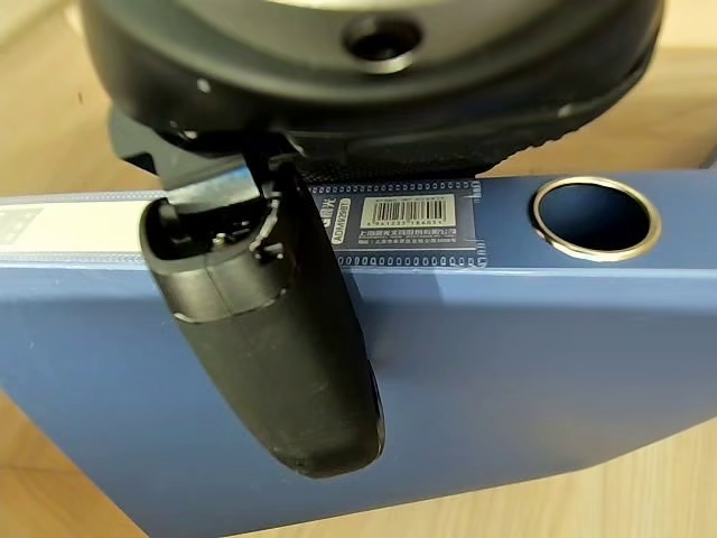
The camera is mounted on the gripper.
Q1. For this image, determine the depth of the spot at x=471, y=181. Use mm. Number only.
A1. 91

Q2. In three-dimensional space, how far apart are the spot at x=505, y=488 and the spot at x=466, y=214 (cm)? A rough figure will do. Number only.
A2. 14

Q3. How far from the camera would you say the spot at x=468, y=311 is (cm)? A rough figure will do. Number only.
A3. 9

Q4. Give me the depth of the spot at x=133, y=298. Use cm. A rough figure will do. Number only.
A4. 9

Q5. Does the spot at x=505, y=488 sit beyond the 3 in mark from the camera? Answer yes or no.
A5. yes

